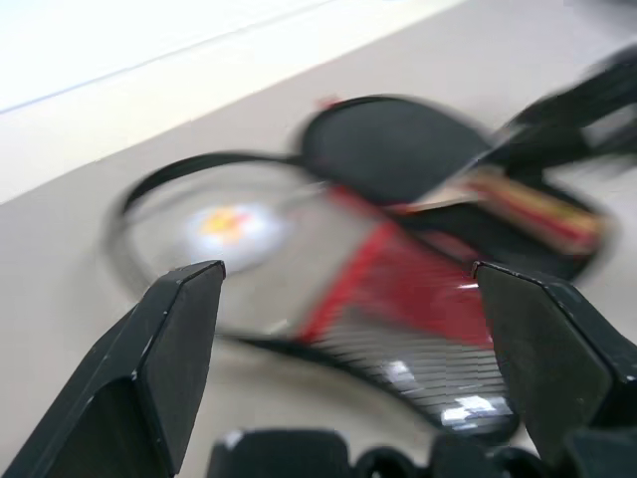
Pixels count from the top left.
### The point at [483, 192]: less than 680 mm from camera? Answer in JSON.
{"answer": true}

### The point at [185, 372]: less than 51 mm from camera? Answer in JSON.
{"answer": false}

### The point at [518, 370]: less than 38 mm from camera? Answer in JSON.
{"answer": false}

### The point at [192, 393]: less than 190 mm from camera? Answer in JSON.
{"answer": true}

